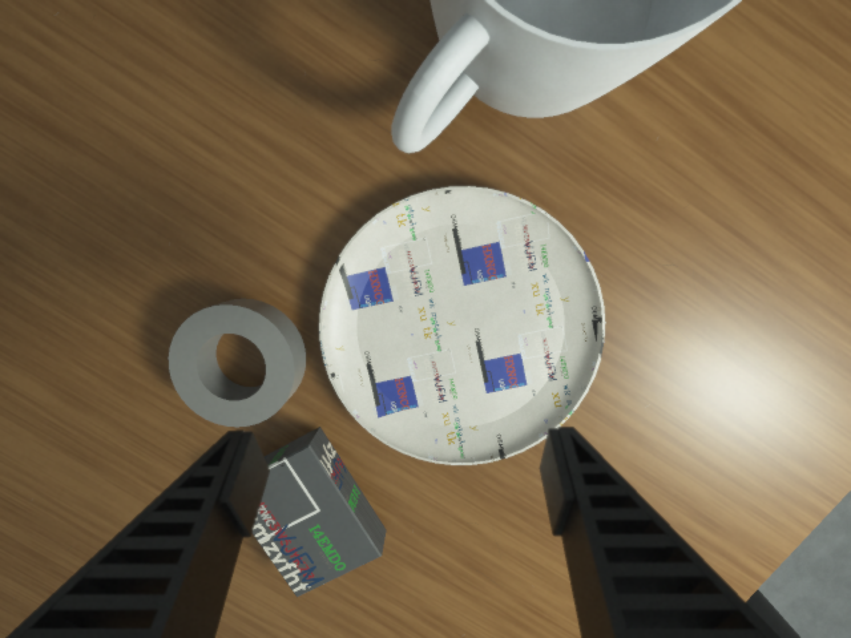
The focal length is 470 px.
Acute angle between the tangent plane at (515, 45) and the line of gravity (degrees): 1 deg
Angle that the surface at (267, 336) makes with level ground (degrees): 0 deg
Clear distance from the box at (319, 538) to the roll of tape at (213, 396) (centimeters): 2.0 centimeters
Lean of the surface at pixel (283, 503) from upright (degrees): 90 deg
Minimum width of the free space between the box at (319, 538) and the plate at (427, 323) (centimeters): 2.1 centimeters
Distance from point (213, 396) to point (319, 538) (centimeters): 8.5 centimeters
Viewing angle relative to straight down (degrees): 11 deg
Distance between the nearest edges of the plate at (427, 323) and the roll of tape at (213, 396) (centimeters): 1.2 centimeters
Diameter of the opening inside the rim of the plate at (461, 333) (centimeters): 12.8 centimeters
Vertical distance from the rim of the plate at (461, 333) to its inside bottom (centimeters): 0.9 centimeters
